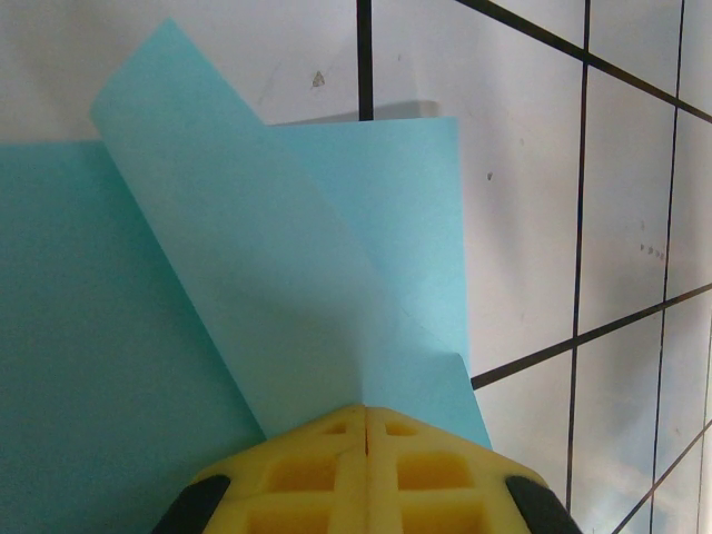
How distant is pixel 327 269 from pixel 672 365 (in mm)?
243

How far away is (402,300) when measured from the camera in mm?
100

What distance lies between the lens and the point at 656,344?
22.1 centimetres

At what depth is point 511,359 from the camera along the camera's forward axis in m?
0.134

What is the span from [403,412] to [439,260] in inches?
1.46

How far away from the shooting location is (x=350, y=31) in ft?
0.285

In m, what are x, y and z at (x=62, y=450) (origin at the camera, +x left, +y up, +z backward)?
(0.041, -0.025, -0.061)

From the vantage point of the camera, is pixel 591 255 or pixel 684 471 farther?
pixel 684 471

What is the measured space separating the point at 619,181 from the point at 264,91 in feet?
0.516

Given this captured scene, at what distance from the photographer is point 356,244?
9.0 cm

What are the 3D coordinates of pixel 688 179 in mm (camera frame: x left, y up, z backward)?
(-178, 48, -232)

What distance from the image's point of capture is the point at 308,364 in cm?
8.5

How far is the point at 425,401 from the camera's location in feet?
0.351

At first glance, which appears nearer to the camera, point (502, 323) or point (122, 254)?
point (122, 254)

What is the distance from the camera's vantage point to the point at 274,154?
7.7 centimetres

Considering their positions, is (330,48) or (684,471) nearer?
(330,48)
